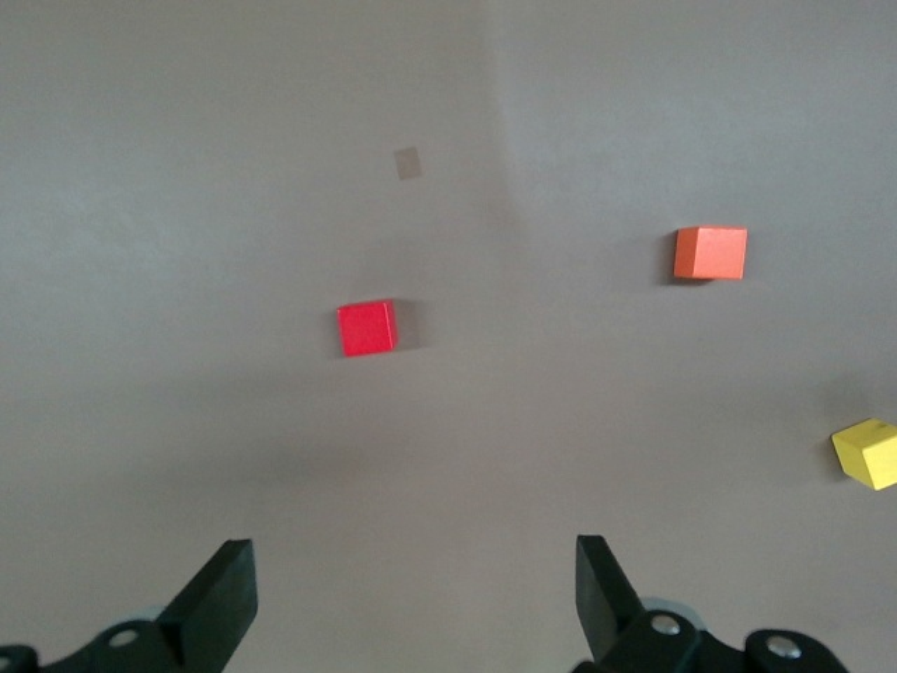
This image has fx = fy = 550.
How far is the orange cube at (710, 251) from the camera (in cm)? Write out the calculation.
Physical span: about 5.0 cm
Opposite edges: (710, 226), (710, 279)
Span in pixels = 279 - 226 = 53 px
Depth = focal length * physical span / span in pixels = 550 * 5.0 / 53 = 51.9 cm
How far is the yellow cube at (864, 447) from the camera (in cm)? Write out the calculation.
Physical span: about 6.7 cm
Opposite edges: (864, 421), (864, 484)
Span in pixels = 484 - 421 = 63 px
Depth = focal length * physical span / span in pixels = 550 * 6.7 / 63 = 58.5 cm
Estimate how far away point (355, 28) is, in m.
0.528
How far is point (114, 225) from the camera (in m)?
0.557
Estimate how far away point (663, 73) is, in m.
0.534
